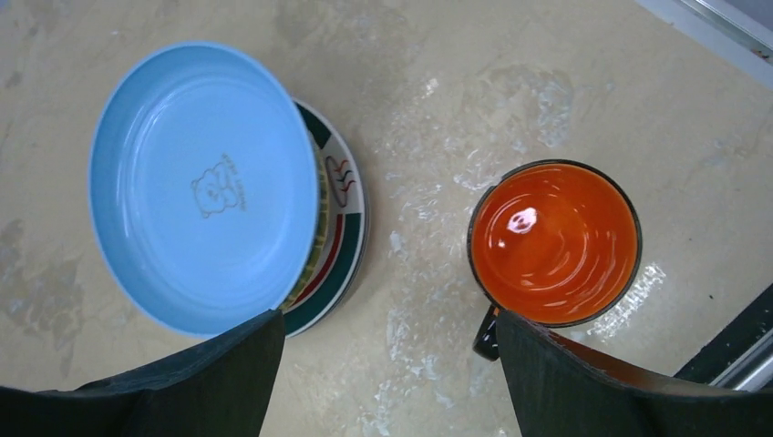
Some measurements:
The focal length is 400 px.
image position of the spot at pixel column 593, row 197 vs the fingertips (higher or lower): higher
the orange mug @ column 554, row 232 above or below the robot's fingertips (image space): above
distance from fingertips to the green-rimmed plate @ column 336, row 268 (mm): 151
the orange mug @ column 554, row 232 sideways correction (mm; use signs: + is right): +95
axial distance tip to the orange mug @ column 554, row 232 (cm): 8
